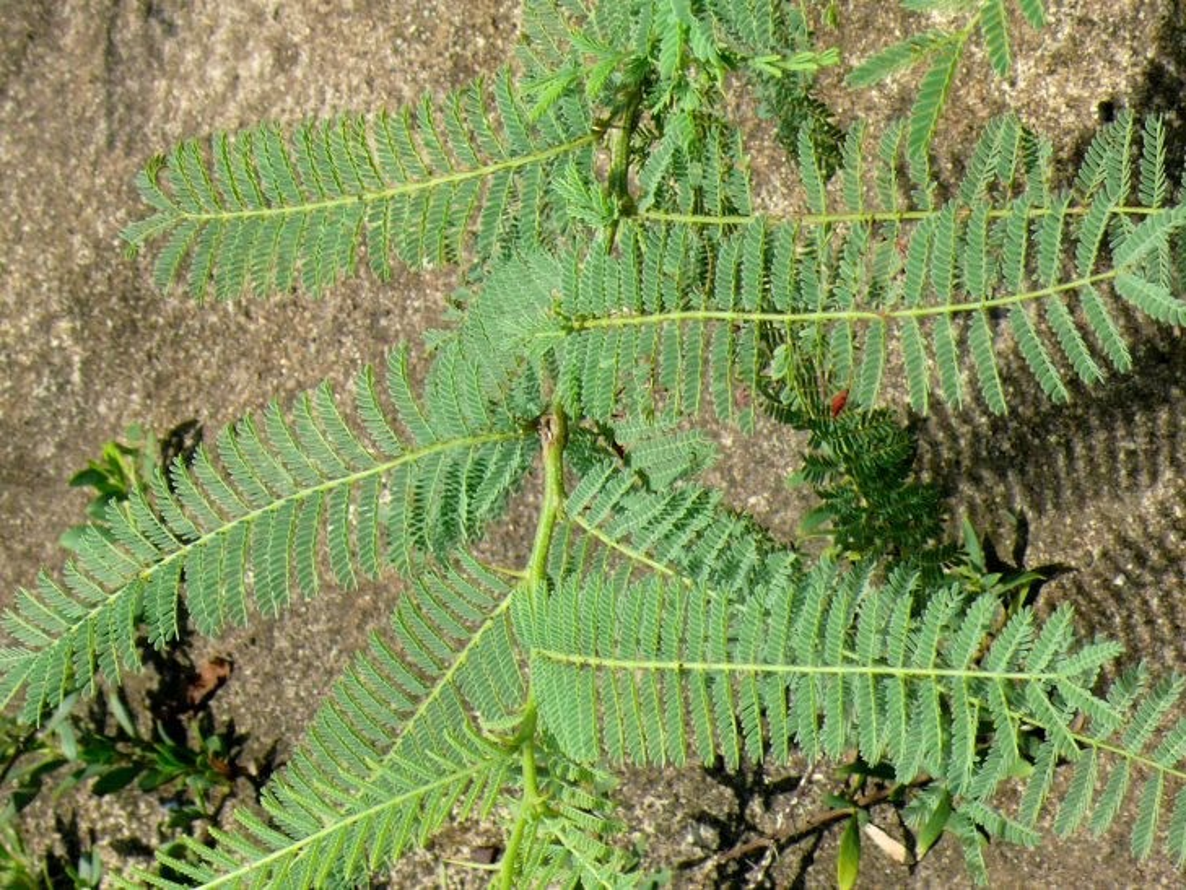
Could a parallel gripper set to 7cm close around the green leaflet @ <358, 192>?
Yep
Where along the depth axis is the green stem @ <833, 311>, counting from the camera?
53.1cm
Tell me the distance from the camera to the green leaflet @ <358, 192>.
58.9cm
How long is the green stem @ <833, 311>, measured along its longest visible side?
15.7cm
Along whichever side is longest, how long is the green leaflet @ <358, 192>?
14.7cm
